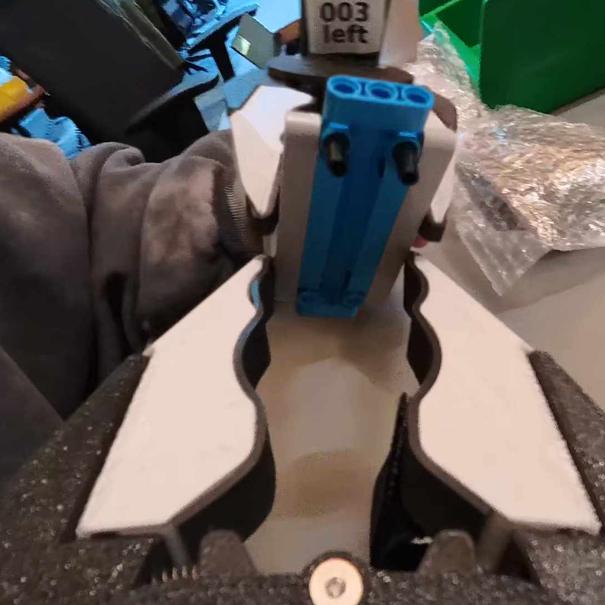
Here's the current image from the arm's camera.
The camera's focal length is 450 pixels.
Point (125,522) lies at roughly 65 mm from the camera.
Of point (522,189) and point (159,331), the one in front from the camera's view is point (522,189).
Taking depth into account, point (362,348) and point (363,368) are 15 mm apart.
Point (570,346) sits 207 mm from the camera.
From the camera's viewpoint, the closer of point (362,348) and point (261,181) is point (261,181).
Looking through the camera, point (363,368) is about 262 mm away.
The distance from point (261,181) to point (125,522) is 94 mm.
